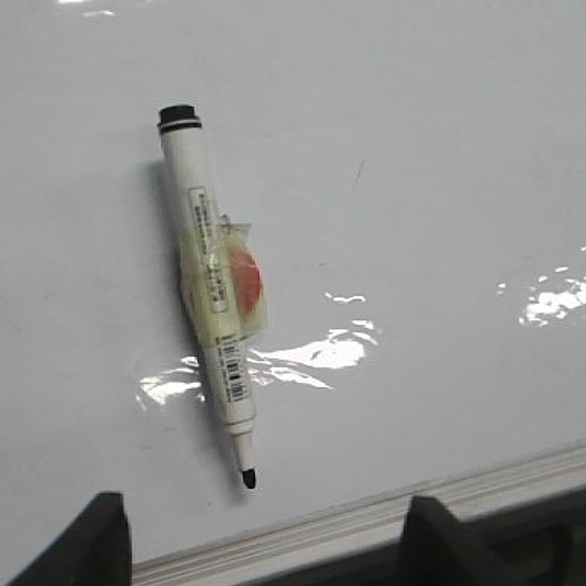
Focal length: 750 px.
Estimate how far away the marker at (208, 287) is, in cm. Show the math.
Real size ≈ 13.7 cm
Edge pixels: (175, 107), (245, 485)
Size in pixels = √((245 − 175)² + (485 − 107)²) = 384 px
Depth = focal length × real size ÷ size in pixels = 750 × 13.7 ÷ 384 = 26.8 cm
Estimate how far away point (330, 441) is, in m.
0.29
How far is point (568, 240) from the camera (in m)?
0.32
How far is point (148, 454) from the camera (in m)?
0.28
